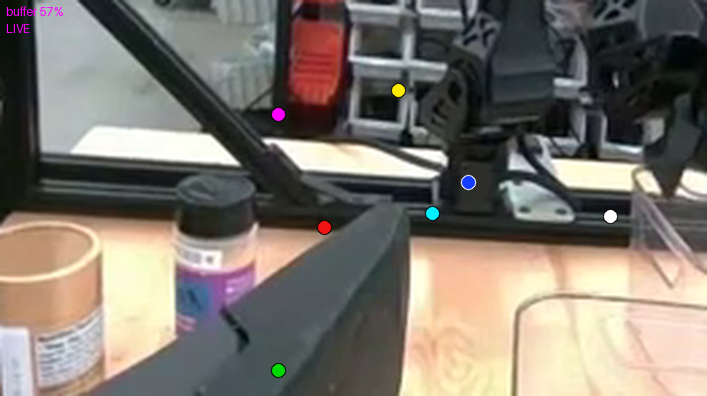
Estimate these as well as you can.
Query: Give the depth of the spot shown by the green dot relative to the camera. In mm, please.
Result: 67
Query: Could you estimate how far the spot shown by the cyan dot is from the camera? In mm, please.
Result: 718
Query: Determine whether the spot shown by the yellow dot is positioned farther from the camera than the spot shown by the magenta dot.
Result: no
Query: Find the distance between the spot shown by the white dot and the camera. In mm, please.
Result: 716
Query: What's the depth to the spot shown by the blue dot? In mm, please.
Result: 705
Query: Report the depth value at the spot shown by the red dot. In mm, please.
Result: 716
